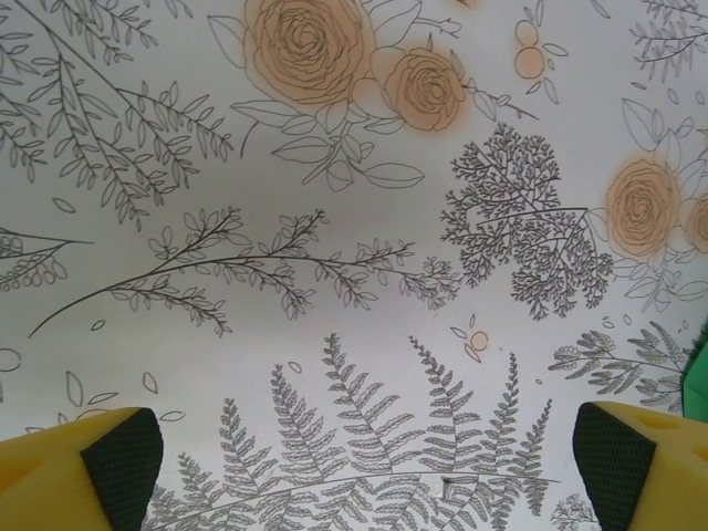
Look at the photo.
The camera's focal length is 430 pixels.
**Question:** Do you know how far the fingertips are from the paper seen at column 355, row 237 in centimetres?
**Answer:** 6.4 cm

